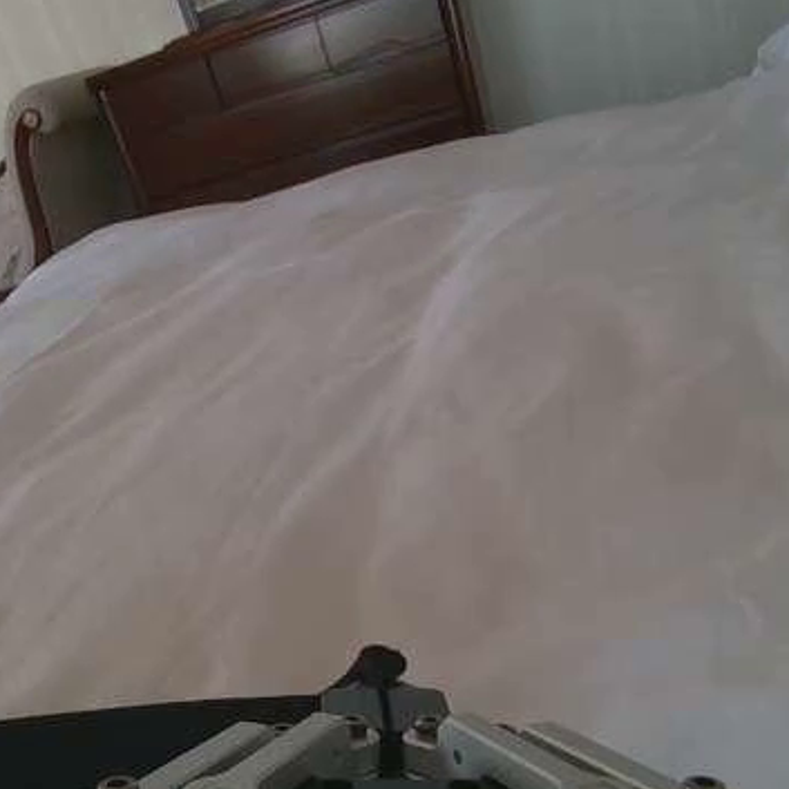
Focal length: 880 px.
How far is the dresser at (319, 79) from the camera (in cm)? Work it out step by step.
Physical span ~ 112.2 cm
Edges: (117, 137), (463, 39)
Span in the image = sqrt((463 - 117)**2 + (137 - 39)**2) = 360 px
Distance = focal length * physical span / span in the image = 880 * 112.2 / 360 = 274.3 cm
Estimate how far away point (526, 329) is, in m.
0.518
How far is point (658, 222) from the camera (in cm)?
61.0
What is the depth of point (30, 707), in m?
0.364
